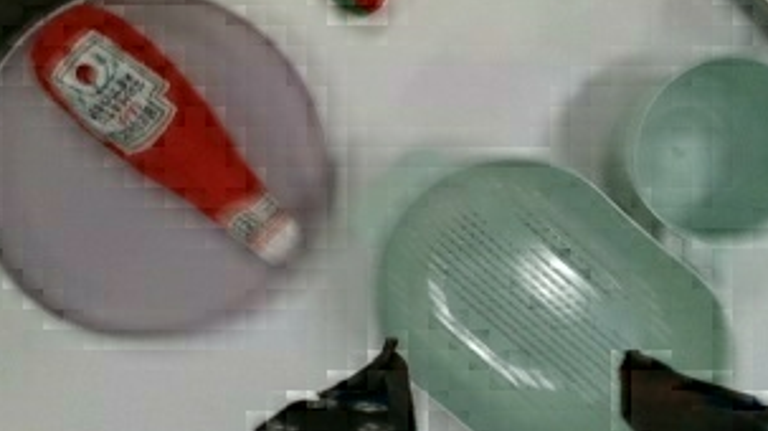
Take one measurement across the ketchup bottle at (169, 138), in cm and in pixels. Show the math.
Actual size ≈ 6.2 cm
Edge pixels: (141, 169), (204, 100)
Size in pixels = √((204 - 141)² + (169 - 100)²) = 93 px
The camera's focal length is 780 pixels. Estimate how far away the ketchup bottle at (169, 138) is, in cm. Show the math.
Depth = focal length · actual size / size in pixels = 780 · 6.2 / 93 = 52.0 cm
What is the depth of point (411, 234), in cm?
55.3
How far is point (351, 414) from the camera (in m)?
0.13
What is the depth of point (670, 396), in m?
0.16
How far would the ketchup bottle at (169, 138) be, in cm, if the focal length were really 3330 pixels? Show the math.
Depth = focal length · actual size / size in pixels = 3330 · 6.2 / 93 = 222.0 cm
